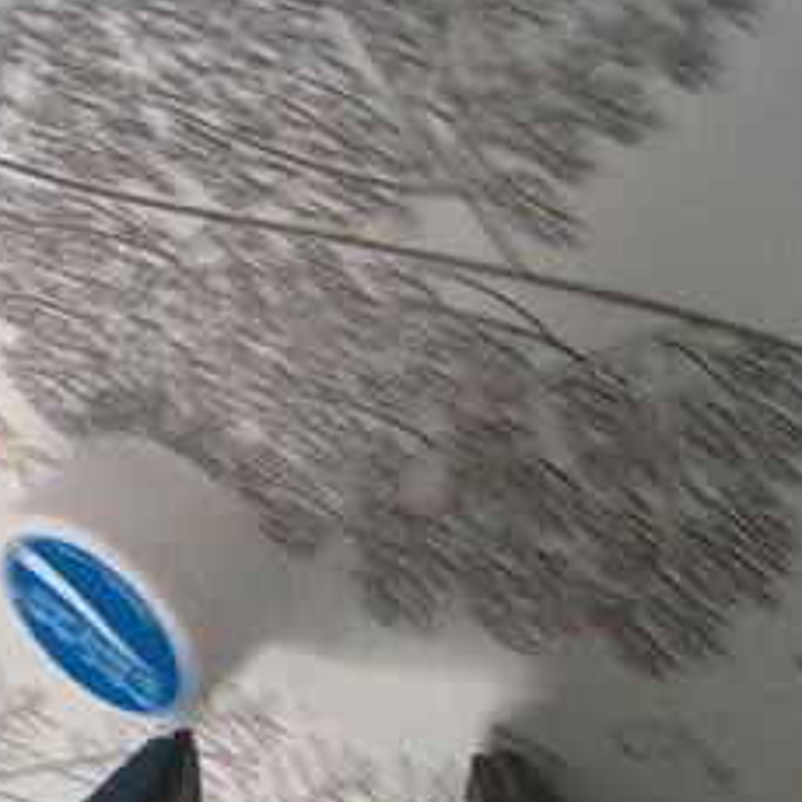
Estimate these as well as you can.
Operator: Would the white cap at column 106, row 611 make it through a 1 centimetre-wide passage? Return JSON.
Robot: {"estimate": false}
Operator: Checking: how far is the white cap at column 106, row 611 from my camera right now in centimeters? Return JSON.
Robot: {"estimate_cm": 14.3}
